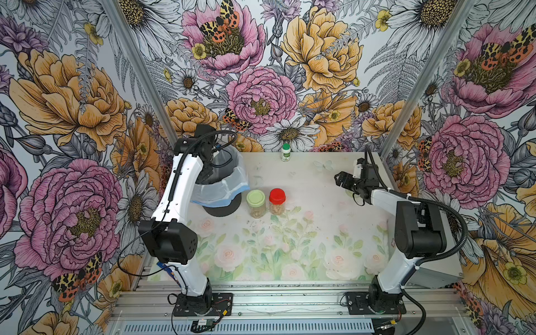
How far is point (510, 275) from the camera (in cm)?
60.7
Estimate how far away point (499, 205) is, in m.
0.63
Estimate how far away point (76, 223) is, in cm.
60.5
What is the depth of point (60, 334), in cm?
56.2
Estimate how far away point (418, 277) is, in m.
0.70
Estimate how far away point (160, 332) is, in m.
0.71
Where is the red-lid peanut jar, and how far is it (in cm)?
(277, 196), 92.8 cm
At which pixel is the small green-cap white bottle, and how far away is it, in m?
(286, 148), 1.133 m
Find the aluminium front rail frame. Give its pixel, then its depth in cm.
(257, 311), 74.5 cm
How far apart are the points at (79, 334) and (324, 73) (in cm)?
123.2
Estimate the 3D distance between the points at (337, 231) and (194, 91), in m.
0.91
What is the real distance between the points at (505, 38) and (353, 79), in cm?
45.5
